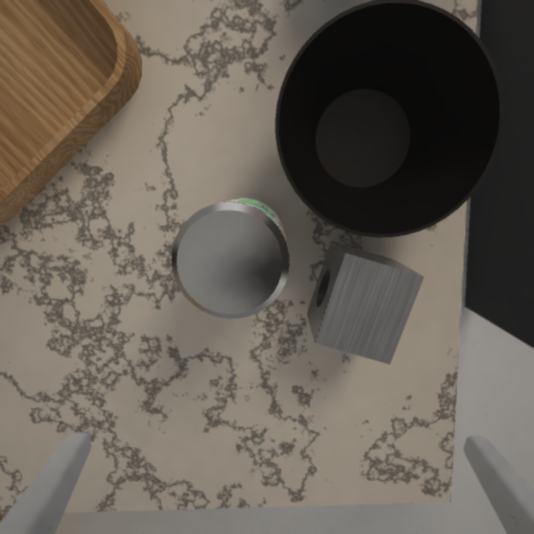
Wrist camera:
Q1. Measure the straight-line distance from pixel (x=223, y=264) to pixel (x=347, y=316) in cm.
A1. 10.9 cm

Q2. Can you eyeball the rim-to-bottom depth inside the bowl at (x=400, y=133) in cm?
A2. 7.1 cm

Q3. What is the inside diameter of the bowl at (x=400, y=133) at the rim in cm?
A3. 13.8 cm

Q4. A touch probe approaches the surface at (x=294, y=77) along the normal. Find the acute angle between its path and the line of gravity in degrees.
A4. 73°

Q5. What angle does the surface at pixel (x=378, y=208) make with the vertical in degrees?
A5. 25°

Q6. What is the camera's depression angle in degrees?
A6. 79°

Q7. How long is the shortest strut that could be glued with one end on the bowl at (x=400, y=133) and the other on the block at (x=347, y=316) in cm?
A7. 1.6 cm

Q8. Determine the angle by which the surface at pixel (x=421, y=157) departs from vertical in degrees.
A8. 28°

